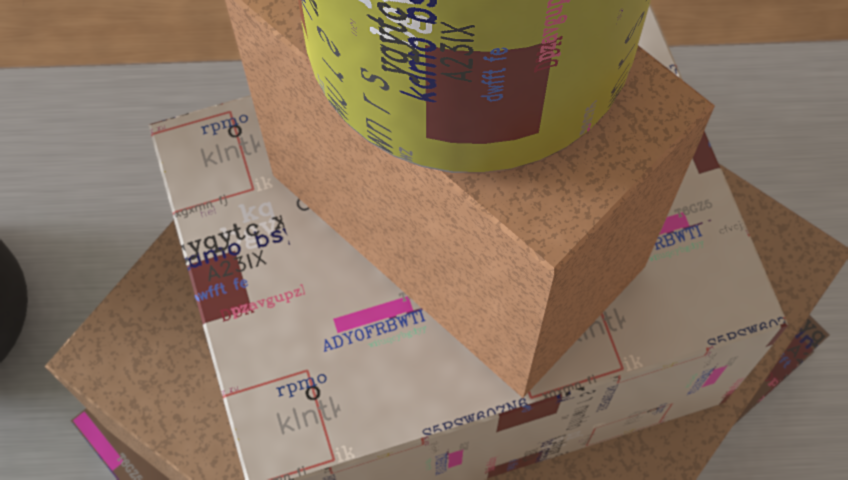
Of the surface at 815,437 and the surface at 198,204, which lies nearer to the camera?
The surface at 198,204.
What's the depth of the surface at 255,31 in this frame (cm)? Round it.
~29 cm.
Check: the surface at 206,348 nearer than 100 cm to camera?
Yes.
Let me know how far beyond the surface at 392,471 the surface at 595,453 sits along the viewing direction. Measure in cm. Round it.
~6 cm.
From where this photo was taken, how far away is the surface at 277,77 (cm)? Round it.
~30 cm.
